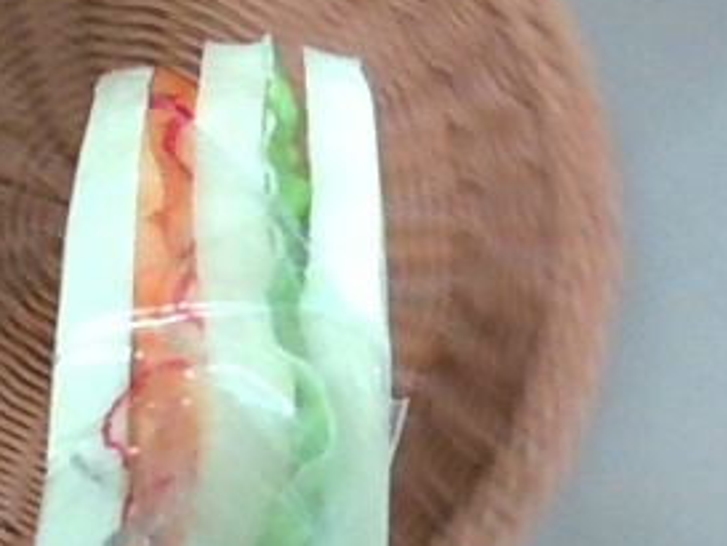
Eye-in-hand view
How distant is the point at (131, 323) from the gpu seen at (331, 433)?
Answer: I don't see any gpu in this image.
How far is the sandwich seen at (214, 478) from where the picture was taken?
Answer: 11 cm
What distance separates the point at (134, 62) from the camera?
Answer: 32 cm
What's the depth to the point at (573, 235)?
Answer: 28 cm
